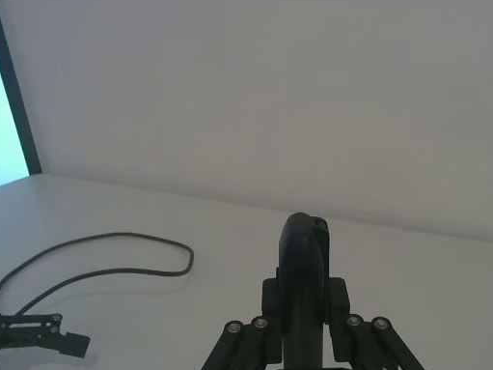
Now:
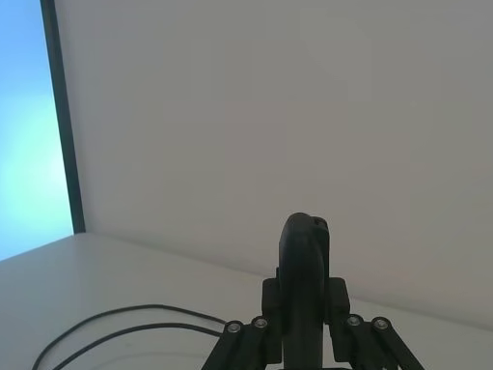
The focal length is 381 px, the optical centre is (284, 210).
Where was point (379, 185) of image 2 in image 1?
[343, 99]
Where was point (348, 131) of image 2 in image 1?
[310, 43]
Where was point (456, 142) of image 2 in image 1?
[420, 48]
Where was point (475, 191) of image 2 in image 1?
[439, 100]
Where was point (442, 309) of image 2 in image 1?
[408, 224]
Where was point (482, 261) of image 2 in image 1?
[446, 172]
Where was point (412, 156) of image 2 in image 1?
[376, 66]
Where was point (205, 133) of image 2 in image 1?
[160, 55]
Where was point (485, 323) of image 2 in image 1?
[449, 233]
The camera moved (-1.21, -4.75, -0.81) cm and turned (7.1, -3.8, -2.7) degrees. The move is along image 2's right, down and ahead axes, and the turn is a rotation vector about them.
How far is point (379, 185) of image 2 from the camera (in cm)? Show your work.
Same point in image 1: (343, 99)
Lens distortion: small
Corrected for the turn = (343, 99) rotated by (-7.1, 3.8, 2.7) degrees = (371, 151)
Shift in y = 151 − 185 = -34 px
Pixels from centre = 151 − 210 = -59 px
Depth = (focal length × move down − pixels from centre × move ahead) ÷ shift = (381 × (-4.75) − (-59) × (-0.81)) ÷ (-34) = (-1809.75 − 47.79) ÷ (-34) = -1857.54 ÷ (-34) = 54.6 cm
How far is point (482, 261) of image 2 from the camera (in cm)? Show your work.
Same point in image 1: (446, 172)
Lens distortion: small
Corrected for the turn = (446, 172) rotated by (-7.1, 3.8, 2.7) degrees = (477, 227)
Shift in y = 227 − 261 = -34 px
Pixels from centre = 227 − 210 = 17 px
Depth = (focal length × move down − pixels from centre × move ahead) ÷ shift = (381 × (-4.75) − 17 × (-0.81)) ÷ (-34) = (-1809.75 − (-13.77)) ÷ (-34) = -1795.98 ÷ (-34) = 52.8 cm
